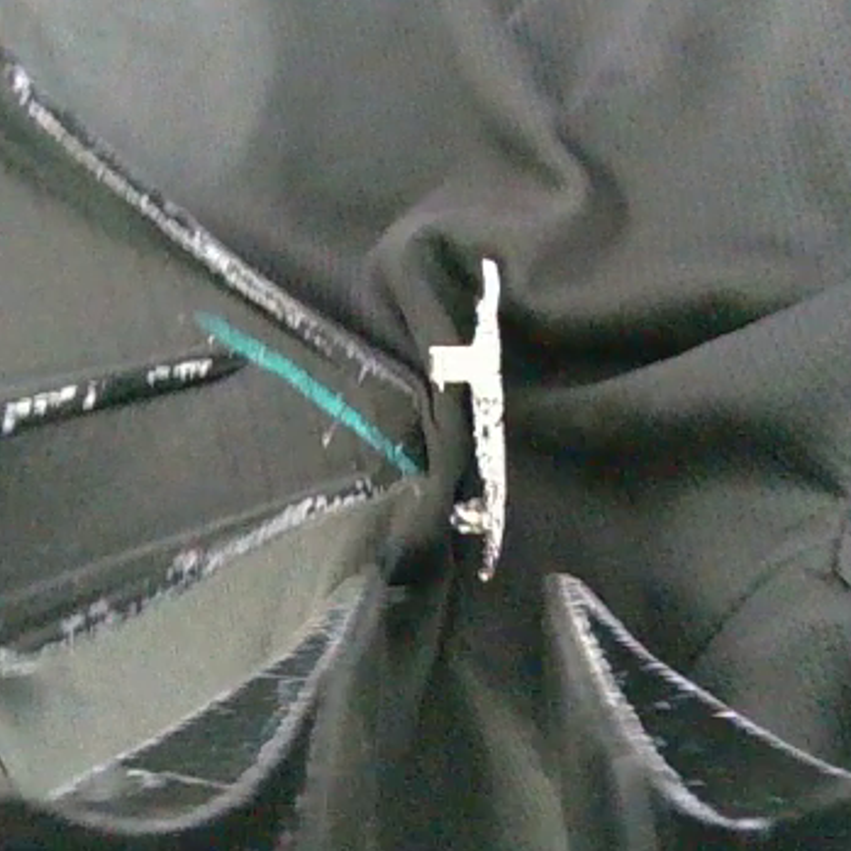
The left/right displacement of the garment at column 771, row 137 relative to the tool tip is 4.8 cm to the right.
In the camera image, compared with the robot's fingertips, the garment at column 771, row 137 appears higher.
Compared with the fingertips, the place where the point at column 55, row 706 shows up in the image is lower.
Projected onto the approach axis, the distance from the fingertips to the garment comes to 5.2 cm.
